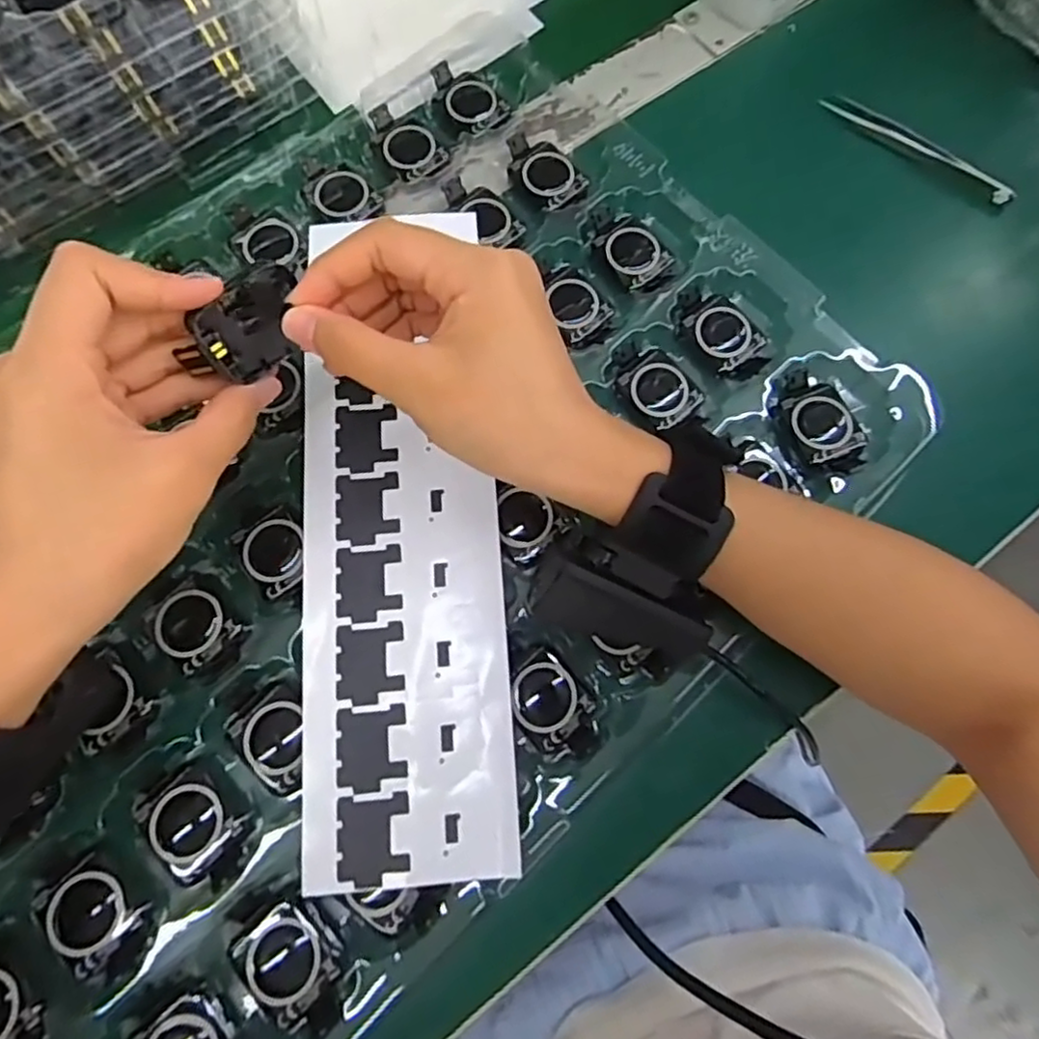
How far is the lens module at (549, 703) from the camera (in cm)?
30.2
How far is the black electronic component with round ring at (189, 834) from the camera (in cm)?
28.4
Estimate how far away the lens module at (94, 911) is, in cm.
27.3
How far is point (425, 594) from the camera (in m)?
0.312
